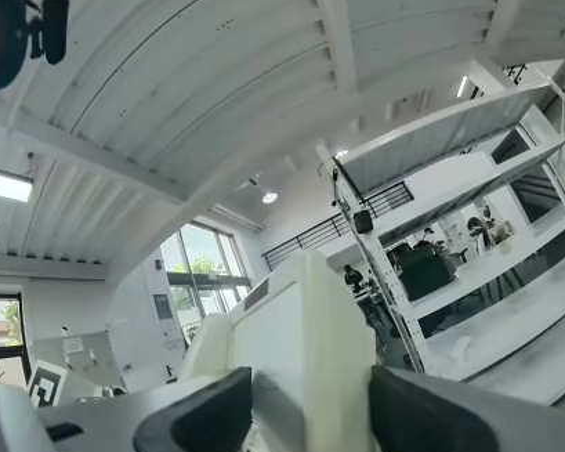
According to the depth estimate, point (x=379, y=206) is 7.07 metres from the camera.
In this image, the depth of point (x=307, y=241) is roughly 7.78 metres.
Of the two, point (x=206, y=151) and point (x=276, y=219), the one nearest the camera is point (x=206, y=151).
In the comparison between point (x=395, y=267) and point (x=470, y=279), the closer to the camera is point (x=470, y=279).
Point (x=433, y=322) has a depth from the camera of 1.29 metres.
